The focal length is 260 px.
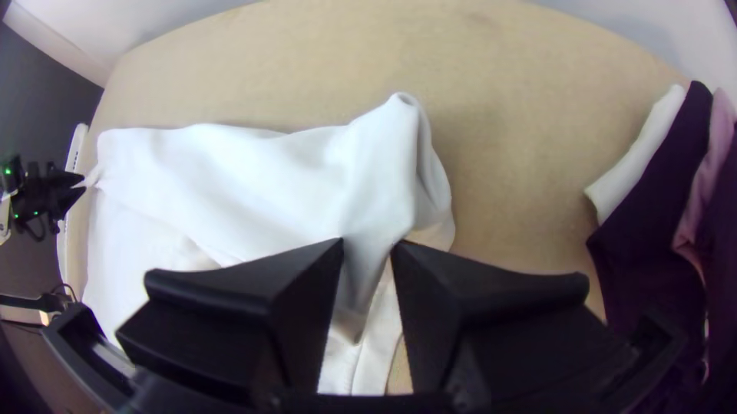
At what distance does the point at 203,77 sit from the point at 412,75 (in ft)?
0.771

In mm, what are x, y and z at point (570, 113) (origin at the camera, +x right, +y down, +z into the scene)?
(138, -42, 138)

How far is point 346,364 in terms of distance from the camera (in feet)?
0.441

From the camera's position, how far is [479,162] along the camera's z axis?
0.489 ft

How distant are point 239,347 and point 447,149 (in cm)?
14.8

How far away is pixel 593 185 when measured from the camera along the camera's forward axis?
117 millimetres

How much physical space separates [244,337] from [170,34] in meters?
0.538

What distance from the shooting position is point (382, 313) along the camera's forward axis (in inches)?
5.57

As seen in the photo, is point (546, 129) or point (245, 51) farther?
point (245, 51)

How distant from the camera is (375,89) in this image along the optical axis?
17.8 cm

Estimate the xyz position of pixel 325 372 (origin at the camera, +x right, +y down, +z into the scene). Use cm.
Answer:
(-2.9, 12.8, 13.5)

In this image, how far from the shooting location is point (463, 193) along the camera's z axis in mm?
147

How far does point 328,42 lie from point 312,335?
0.211 m

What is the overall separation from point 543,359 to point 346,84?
0.626 ft

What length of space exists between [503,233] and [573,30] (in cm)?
18.8

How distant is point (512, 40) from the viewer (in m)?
0.161

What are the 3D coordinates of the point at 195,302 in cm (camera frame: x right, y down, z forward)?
(-3.1, 2.2, 3.5)

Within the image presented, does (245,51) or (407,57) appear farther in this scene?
(245,51)

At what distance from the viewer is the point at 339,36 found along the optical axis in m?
0.201

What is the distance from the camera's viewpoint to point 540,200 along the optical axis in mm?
133

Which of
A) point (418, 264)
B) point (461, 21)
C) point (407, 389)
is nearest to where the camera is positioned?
point (418, 264)

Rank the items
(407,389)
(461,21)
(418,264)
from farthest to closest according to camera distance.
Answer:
(461,21)
(407,389)
(418,264)

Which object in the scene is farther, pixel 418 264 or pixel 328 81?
pixel 328 81
